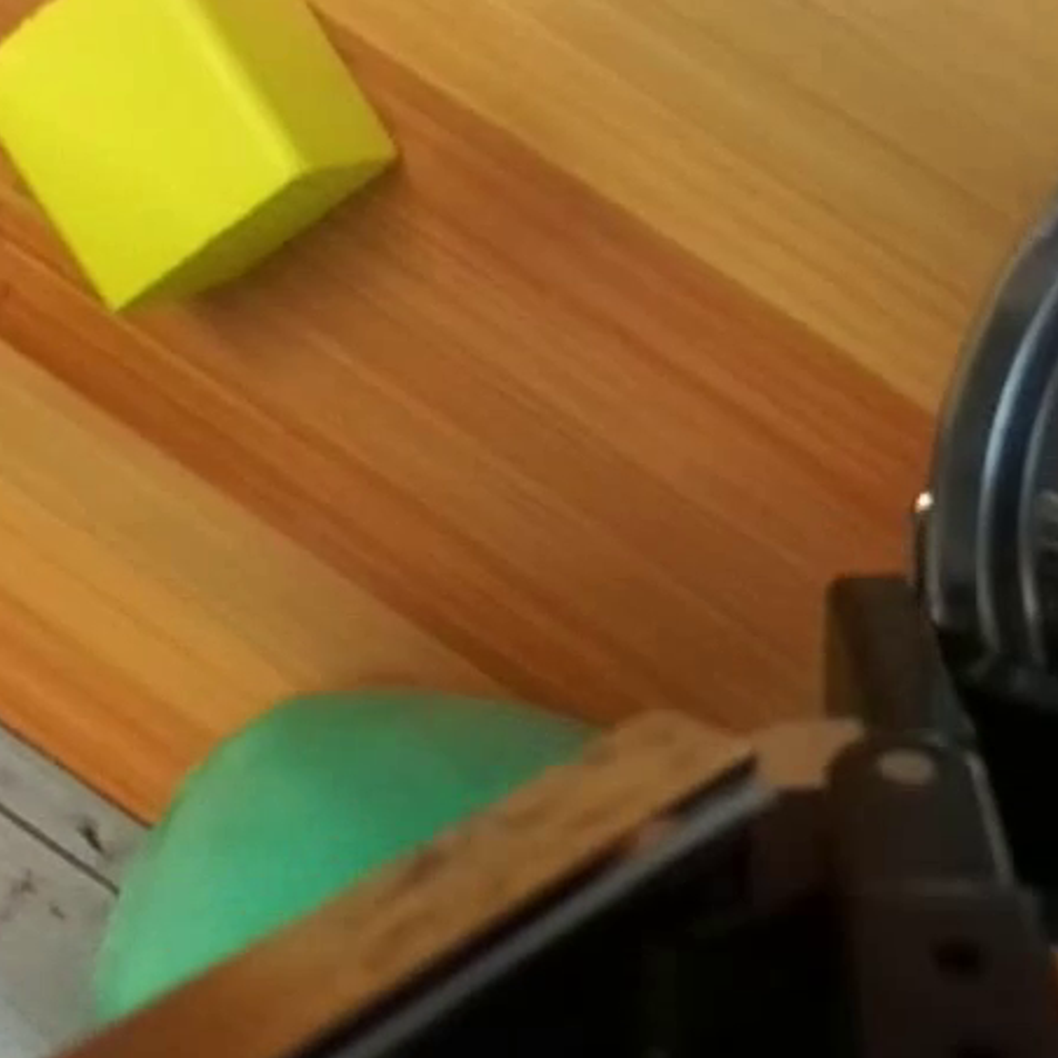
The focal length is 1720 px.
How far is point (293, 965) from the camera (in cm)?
9.7
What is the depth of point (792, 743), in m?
0.135
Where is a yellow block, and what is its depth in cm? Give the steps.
Pixel: (174, 108)
Endpoints: (39, 200), (315, 19)
Span in pixels = √((315 − 39)² + (200 − 19)²) = 330 px
Physical span ≈ 3.8 cm
Depth = focal length × physical span / span in pixels = 1720 × 3.8 / 330 = 19.8 cm
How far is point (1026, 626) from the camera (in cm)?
15.4
